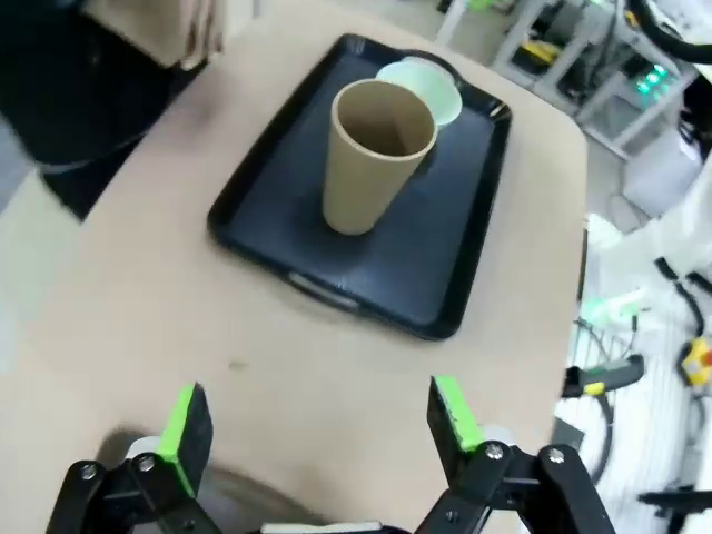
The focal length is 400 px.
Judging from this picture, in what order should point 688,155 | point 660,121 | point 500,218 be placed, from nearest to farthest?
point 500,218 → point 688,155 → point 660,121

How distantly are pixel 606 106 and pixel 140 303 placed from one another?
9.302 feet

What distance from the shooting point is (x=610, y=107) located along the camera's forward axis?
6.970 feet

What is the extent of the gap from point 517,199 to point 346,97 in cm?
31.2

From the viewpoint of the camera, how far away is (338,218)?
1.382 feet

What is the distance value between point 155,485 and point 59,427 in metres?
0.363

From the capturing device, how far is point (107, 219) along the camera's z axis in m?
0.410

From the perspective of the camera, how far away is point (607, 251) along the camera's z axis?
25.81 inches

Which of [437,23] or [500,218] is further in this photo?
[437,23]

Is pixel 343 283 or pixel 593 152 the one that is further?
pixel 593 152

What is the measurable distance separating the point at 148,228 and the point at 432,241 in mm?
329

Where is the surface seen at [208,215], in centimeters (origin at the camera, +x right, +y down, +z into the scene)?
(-14.6, -6.4, 40.5)

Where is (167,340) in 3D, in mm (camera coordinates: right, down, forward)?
(-183, 66, 379)

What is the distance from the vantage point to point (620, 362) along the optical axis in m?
0.586

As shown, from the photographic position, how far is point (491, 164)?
20.32 inches

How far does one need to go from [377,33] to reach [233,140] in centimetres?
33.1

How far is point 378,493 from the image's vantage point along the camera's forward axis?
14.29 inches

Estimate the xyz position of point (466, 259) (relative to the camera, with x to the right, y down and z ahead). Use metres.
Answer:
(0.138, -0.019, 0.454)

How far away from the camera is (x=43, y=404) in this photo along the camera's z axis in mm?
327

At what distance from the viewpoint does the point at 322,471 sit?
362mm

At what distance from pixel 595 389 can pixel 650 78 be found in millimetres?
2821

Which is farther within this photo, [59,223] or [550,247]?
[59,223]

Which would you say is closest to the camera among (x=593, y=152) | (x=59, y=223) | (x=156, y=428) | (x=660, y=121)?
(x=156, y=428)
